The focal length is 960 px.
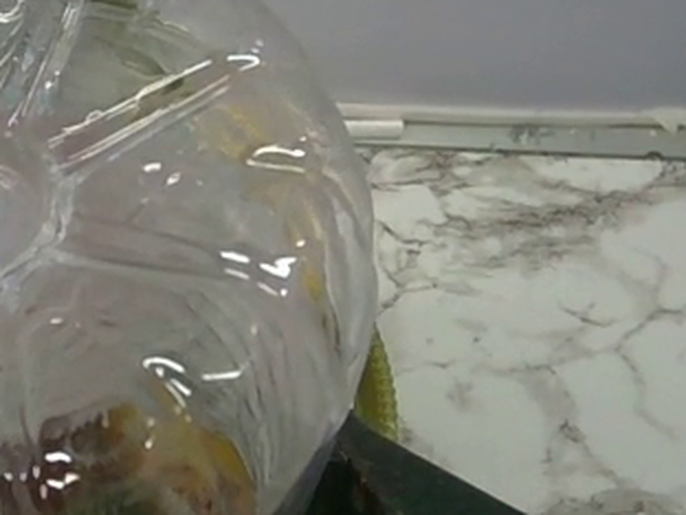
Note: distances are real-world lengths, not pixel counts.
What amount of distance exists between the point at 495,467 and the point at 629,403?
3.35 inches

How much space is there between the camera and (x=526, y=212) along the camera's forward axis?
624 mm

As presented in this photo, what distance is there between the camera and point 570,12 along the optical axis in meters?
0.591

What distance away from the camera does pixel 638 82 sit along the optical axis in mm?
656

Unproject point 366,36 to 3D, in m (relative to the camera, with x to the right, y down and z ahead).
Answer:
(0.011, -0.134, 0.596)

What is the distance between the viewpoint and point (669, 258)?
61.9cm

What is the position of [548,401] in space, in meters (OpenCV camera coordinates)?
(0.109, 0.080, 0.570)

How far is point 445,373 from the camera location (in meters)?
0.568

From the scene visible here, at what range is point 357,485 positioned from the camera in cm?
9.5

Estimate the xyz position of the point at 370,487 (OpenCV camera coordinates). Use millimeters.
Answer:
(2, 22, 94)

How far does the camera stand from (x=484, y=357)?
0.576 m

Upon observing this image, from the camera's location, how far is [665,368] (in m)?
0.587

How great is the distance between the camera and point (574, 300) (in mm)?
599
